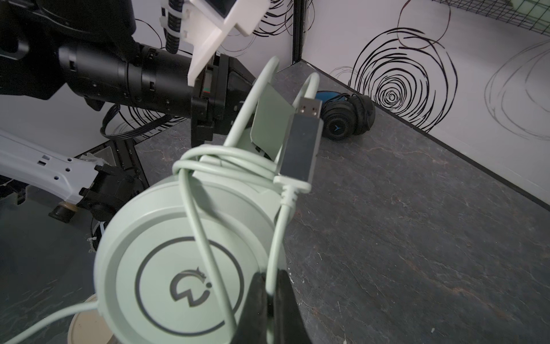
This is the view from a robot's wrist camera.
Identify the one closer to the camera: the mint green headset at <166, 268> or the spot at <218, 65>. The mint green headset at <166, 268>
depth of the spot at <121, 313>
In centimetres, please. 9.9 centimetres
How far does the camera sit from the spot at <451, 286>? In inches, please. 14.0 inches
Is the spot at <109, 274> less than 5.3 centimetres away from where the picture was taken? No
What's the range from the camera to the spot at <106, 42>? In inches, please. 6.2 inches
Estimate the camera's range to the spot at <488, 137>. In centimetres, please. 47.9 centimetres
